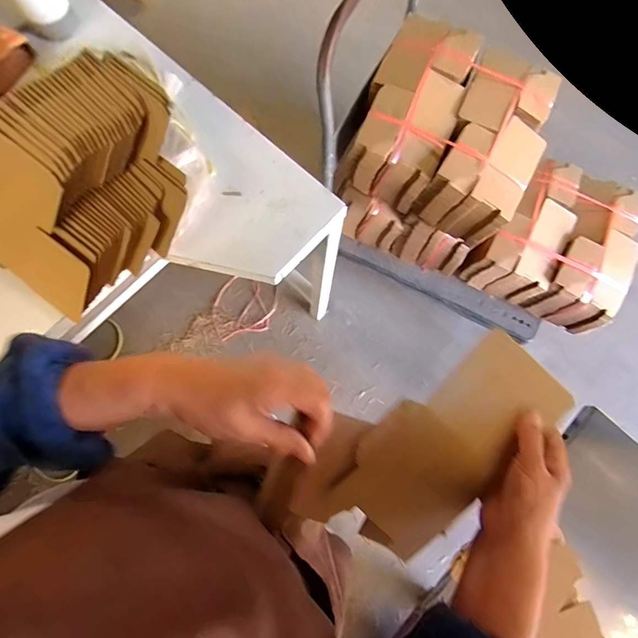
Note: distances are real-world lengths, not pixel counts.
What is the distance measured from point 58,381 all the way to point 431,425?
31.5 cm

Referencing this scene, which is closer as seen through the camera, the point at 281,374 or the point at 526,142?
the point at 281,374

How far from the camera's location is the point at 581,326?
1.050m

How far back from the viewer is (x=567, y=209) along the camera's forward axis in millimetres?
1018

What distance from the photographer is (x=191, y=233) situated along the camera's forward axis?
626 mm

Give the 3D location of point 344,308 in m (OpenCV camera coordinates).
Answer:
(0.087, -0.036, 1.337)

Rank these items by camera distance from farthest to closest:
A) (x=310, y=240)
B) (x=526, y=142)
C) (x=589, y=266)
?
(x=589, y=266), (x=526, y=142), (x=310, y=240)

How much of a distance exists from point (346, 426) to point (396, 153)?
2.300 ft

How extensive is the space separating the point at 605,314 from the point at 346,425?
929 millimetres

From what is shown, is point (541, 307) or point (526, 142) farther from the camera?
point (541, 307)

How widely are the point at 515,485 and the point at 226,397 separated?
0.892 feet

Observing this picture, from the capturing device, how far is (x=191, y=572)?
20.7 cm

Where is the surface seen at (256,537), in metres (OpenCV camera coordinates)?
(-0.047, 0.165, 0.292)

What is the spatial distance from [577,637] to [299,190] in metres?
0.805

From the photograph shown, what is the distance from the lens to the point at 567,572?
559 millimetres

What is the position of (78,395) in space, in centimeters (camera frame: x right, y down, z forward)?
(-16.5, 5.2, 26.8)

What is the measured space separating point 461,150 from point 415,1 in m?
0.396

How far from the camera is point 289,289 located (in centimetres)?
133.4

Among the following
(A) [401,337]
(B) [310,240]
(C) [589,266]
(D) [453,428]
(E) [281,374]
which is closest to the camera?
(E) [281,374]

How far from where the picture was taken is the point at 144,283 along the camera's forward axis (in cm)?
117.8

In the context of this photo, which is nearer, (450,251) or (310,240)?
(310,240)

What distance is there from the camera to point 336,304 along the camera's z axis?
1.344 metres

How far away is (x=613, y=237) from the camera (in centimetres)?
99.1
